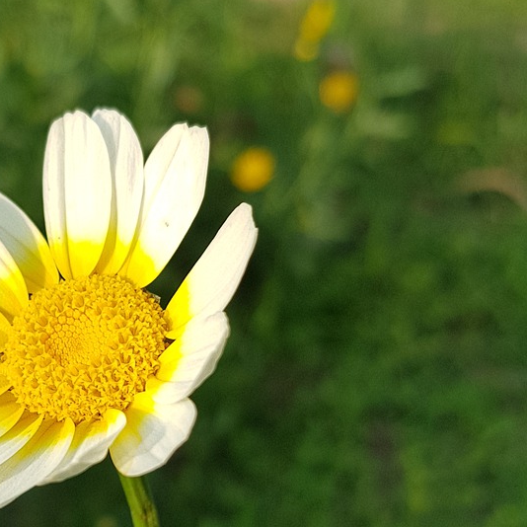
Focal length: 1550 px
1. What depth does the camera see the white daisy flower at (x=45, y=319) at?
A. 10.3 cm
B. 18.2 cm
B. 18.2 cm
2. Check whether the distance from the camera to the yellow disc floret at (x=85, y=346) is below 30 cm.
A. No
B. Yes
B. Yes
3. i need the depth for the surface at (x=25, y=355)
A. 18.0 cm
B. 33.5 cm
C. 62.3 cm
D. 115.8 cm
A. 18.0 cm
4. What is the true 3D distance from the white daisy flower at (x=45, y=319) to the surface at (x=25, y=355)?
0.5 cm.
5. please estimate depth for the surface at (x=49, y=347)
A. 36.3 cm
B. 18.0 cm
B. 18.0 cm
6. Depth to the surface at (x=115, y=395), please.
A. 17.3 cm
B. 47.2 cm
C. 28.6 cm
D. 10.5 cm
A. 17.3 cm
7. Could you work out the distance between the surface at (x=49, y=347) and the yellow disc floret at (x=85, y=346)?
0.5 cm.
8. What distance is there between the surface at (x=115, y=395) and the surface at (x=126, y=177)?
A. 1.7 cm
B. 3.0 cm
B. 3.0 cm
